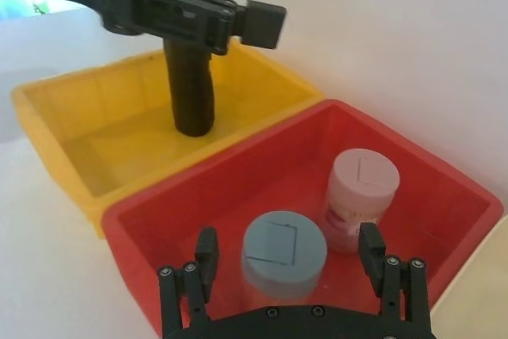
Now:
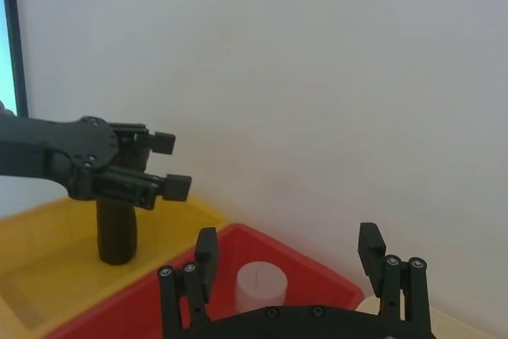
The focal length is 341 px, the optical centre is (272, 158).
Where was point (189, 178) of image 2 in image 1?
[281, 9]
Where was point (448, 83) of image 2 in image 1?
out of view
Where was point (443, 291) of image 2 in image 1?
out of view
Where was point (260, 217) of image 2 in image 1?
[361, 94]
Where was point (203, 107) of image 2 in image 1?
out of view
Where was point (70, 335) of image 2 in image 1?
[136, 208]
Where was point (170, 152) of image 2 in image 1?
out of view
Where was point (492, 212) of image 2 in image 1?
out of view
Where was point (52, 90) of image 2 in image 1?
out of view
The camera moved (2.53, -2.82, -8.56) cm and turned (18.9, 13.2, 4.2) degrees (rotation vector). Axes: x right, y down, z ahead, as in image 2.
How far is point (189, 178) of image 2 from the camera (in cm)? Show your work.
Match in image 1: (281, 9)
Lens distortion: small
Without the rotation = (281, 9) rotated by (-18.9, -13.2, -4.2) degrees = (197, 131)
Shift in y = 131 - 178 = -47 px
Pixels from centre = 131 - 158 = -27 px
Depth = (focal length × move down - pixels from centre × move ahead) / shift = (341 × (-2.82) - (-27) × (-8.56)) / (-47) = (-961.62 - 231.12) / (-47) = -1192.74 / (-47) = 25.4 cm
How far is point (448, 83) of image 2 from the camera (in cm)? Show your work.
Match in image 1: out of view, so can't triangulate
Estimated depth ≈ 31.7 cm
